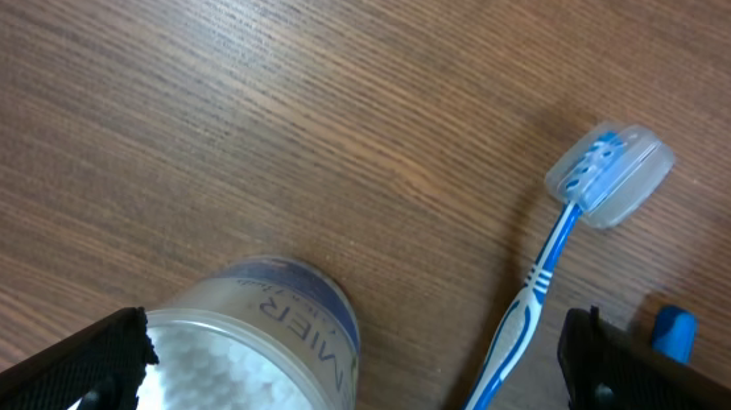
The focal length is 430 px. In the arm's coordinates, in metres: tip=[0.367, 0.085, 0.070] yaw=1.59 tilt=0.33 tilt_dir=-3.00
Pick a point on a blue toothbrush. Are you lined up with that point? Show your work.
Blue toothbrush: pixel (615, 165)
Going straight down, the gripper lands at: (364, 233)
Gap right in the picture: about 0.090 m
Gap up in the picture: about 0.031 m
Picture right, in the arm's axes = (cos(yaw), sin(yaw)) = (cos(1.59), sin(1.59)) = (-0.019, 1.000)
Picture up, in the arm's axes = (-sin(yaw), cos(yaw)) = (-1.000, -0.019)
Move = gap right * picture right + gap up * picture up = 0.090 * (-0.019, 1.000) + 0.031 * (-1.000, -0.019) = (-0.033, 0.089) m
New position = tip + move = (0.367, 0.085) + (-0.033, 0.089) = (0.334, 0.174) m
Length of the move = sqrt((-0.033)^2 + 0.089^2) = 0.095 m
Lined up (within 0.02 m)? 0.095 >= 0.02, so no
